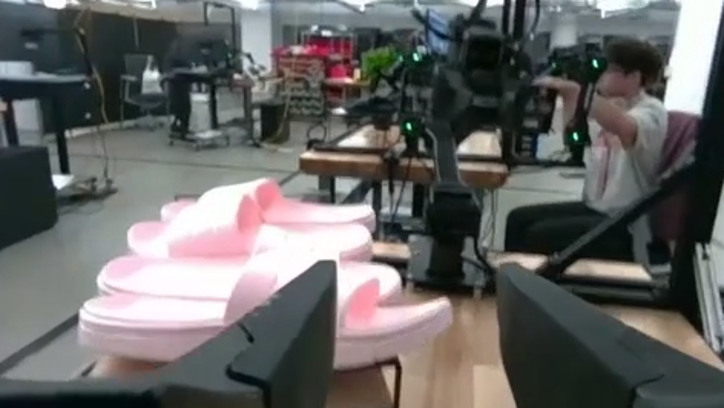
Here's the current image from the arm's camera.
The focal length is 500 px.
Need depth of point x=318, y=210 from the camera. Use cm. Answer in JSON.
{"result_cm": 60.0}
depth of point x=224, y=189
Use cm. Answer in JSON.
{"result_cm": 59.0}
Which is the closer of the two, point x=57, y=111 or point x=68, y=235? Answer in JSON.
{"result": "point x=68, y=235"}
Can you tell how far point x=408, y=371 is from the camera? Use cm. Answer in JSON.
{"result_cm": 60.1}
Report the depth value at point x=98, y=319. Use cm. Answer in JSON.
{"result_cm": 32.4}
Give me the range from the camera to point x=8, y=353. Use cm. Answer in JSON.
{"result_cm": 216.5}
